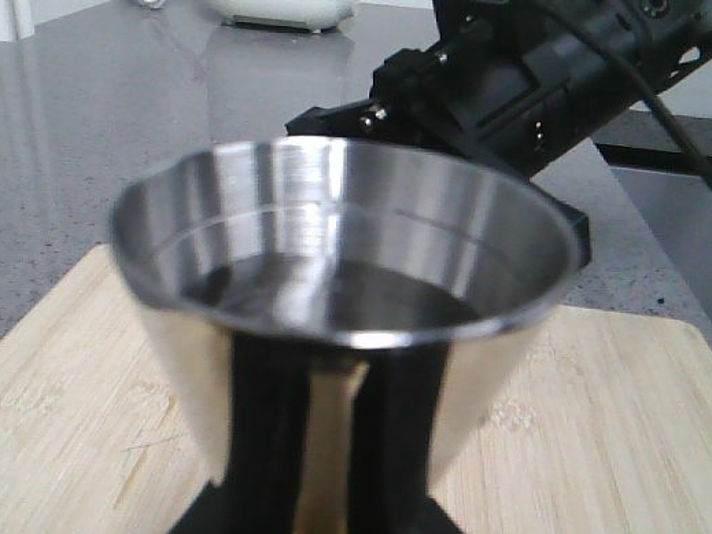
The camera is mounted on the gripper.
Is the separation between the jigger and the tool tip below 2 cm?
No
